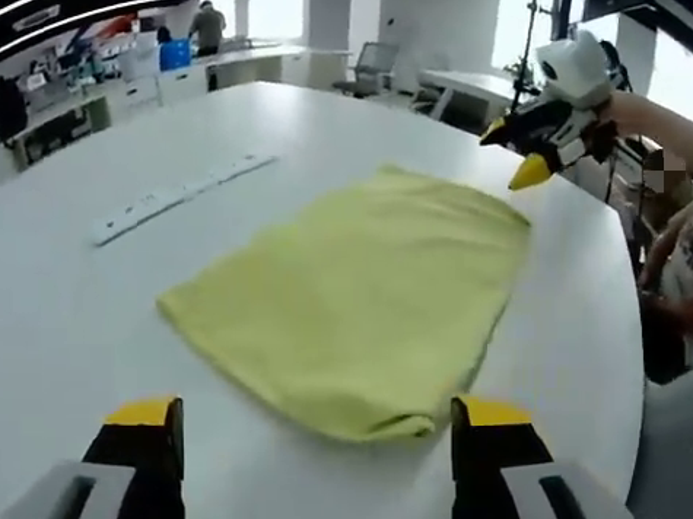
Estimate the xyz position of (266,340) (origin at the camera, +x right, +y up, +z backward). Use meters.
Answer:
(-0.056, -0.057, -0.207)

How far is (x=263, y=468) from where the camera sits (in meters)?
0.143

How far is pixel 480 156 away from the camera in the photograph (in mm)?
545

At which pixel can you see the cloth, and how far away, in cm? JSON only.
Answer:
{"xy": [352, 306], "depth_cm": 23.7}

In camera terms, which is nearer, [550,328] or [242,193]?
[550,328]

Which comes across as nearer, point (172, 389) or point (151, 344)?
point (172, 389)

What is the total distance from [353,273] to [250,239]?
10.8 centimetres

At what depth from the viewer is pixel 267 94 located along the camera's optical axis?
31.72 inches

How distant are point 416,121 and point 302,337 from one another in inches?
24.65

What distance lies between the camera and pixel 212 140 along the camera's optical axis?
49.7cm

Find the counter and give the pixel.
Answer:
(9, 318)

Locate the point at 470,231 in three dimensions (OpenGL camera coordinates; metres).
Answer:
(0.143, 0.033, -0.334)

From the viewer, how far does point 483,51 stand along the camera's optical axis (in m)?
3.459

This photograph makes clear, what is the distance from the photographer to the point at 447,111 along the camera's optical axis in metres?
2.267

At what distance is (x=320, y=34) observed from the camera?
137.86 inches

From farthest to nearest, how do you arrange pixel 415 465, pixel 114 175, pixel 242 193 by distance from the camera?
pixel 114 175 → pixel 242 193 → pixel 415 465

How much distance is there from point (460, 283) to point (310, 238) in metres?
0.149

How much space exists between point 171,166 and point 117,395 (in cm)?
37.0

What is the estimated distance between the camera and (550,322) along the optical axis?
0.245 metres

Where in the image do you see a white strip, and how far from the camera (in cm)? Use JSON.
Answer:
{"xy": [177, 194], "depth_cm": 34.9}
